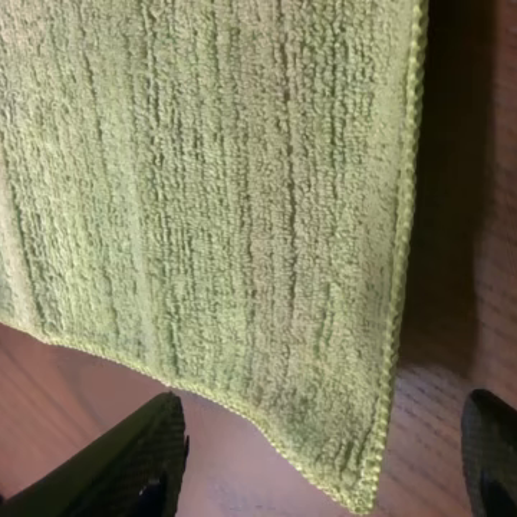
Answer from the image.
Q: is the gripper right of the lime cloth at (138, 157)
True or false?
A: true
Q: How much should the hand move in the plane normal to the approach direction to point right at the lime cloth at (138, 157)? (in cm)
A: Shift 5.7 cm to the left and 3.9 cm up.
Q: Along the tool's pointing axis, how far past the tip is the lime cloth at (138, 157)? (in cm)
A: 7.4 cm or so.
